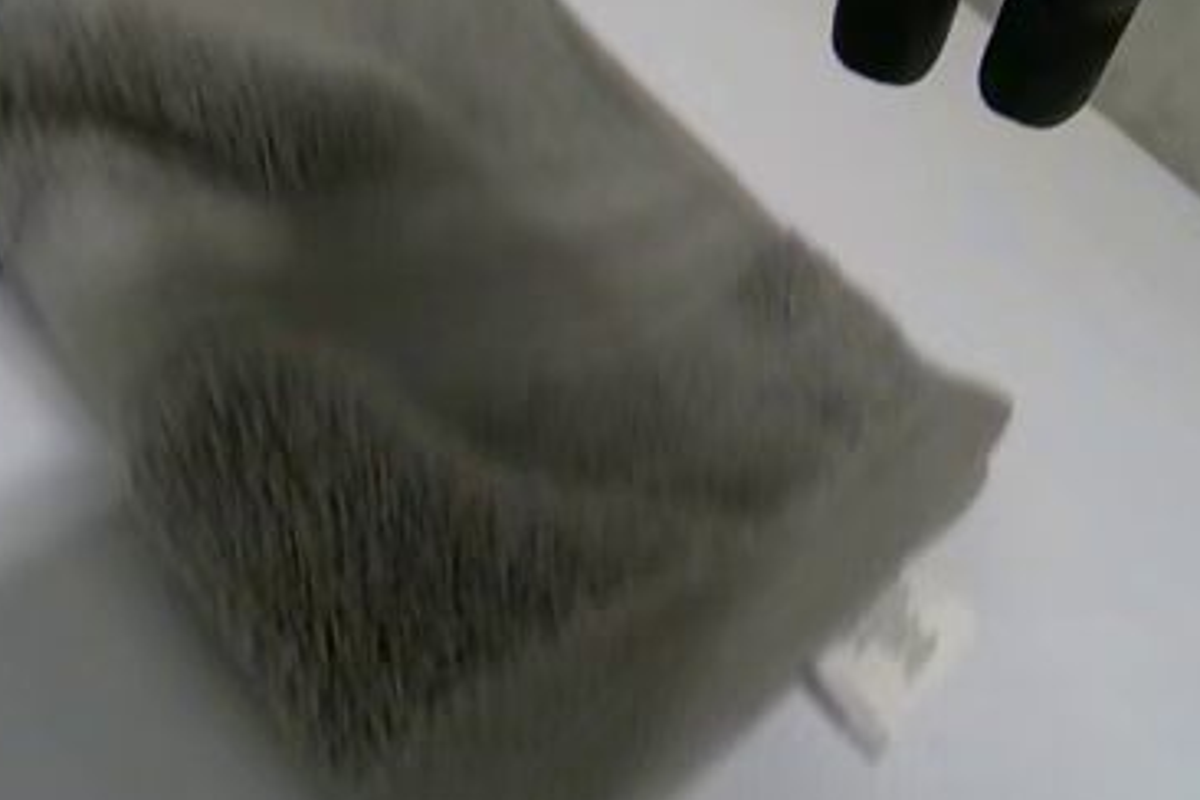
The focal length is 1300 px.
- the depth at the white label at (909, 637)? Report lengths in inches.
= 12.8
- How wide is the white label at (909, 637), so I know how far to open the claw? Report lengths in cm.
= 2.1
